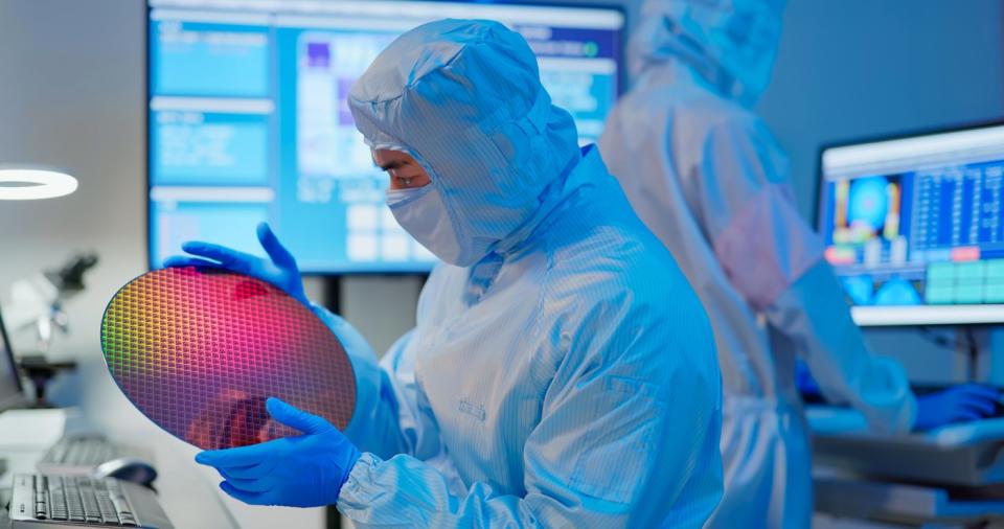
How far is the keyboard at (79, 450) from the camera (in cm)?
181.5
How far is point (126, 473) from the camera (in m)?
1.563
